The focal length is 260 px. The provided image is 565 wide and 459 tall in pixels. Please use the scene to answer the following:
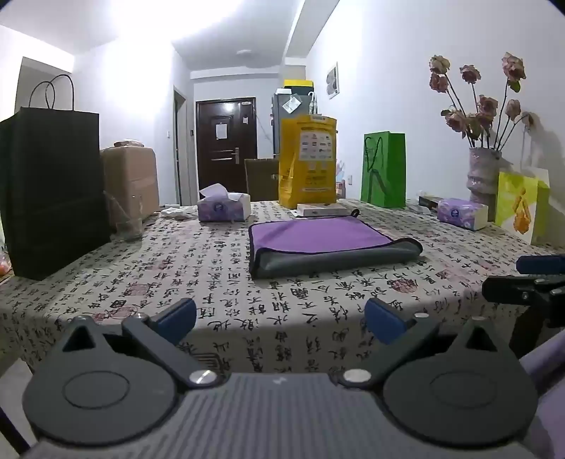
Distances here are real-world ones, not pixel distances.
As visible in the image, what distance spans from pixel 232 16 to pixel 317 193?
118.10 inches

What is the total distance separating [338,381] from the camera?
0.06 metres

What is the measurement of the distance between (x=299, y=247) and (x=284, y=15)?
324.7 centimetres

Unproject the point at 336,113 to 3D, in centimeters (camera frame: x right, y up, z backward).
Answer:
(56.7, 123.7, -245.8)

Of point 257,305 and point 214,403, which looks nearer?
point 214,403

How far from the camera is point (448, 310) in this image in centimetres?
28.9

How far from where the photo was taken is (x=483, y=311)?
30.2cm

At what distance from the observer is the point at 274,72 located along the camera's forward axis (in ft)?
14.16

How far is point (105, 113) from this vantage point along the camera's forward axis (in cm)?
247.7

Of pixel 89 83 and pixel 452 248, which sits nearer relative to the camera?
pixel 452 248

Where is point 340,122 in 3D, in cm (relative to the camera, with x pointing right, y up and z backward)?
(58.1, 110.9, -239.1)

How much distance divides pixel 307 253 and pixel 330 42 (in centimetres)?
284.5

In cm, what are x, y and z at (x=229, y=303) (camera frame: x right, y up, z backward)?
(-6.3, -8.4, -31.2)

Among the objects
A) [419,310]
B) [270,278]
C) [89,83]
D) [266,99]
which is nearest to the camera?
[419,310]

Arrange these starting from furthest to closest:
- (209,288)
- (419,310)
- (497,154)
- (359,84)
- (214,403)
(359,84) → (497,154) → (209,288) → (419,310) → (214,403)

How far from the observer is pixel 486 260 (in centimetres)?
39.1

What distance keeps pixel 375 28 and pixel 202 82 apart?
159.92 inches

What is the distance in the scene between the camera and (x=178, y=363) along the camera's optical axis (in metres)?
0.06

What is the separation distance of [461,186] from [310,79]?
3.19 metres

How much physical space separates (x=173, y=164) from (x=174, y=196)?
0.47m

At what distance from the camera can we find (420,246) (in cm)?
41.5

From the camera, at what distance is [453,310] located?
0.29m

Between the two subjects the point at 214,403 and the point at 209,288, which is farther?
the point at 209,288
